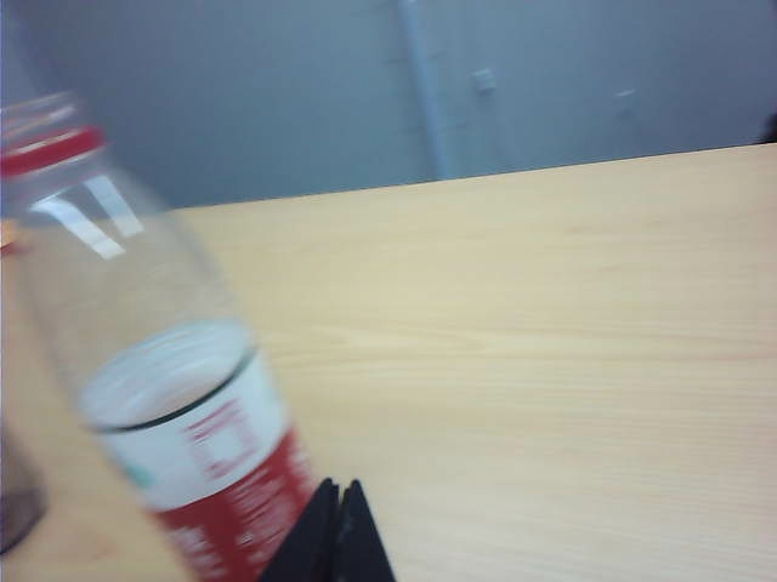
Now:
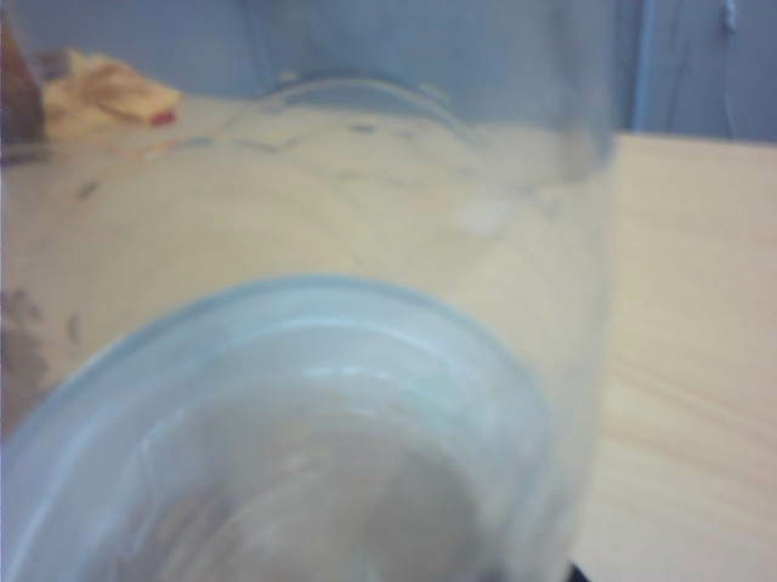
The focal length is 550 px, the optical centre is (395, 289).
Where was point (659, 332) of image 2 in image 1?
[404, 301]
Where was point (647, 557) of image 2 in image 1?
[386, 410]
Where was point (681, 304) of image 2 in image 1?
[418, 282]
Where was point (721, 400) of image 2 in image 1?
[433, 326]
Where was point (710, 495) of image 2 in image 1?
[422, 372]
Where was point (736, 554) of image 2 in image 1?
[432, 395]
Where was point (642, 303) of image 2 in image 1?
[396, 287]
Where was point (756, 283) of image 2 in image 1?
[462, 259]
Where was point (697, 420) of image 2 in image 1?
[419, 339]
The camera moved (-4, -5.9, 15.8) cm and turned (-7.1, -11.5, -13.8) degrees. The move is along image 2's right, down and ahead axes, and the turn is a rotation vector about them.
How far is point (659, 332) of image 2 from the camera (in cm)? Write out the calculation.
Same point in image 1: (404, 301)
Lens distortion: small
With the camera's turn undone = (404, 301) rotated by (7.1, 11.5, 13.8) degrees = (521, 248)
Shift in x = 521 - 659 = -138 px
Pixels from centre = 521 - 395 = 126 px
Depth = (focal length × move right - pixels from centre × move ahead) / shift = (550 × (-4) - 126 × 15.8) / (-138) = (-2200 - 1990.8) / (-138) = -4190.8 / (-138) = 30.4 cm
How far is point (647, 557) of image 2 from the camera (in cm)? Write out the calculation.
Same point in image 1: (386, 410)
Lens distortion: small
With the camera's turn undone = (386, 410) rotated by (7.1, 11.5, 13.8) degrees = (475, 349)
Shift in y = 349 - 557 = -208 px
Pixels from centre = 349 - 289 = 60 px
Depth = (focal length × move down - pixels from centre × move ahead) / shift = (550 × (-5.9) - 60 × 15.8) / (-208) = (-3245 - 948) / (-208) = -4193 / (-208) = 20.2 cm
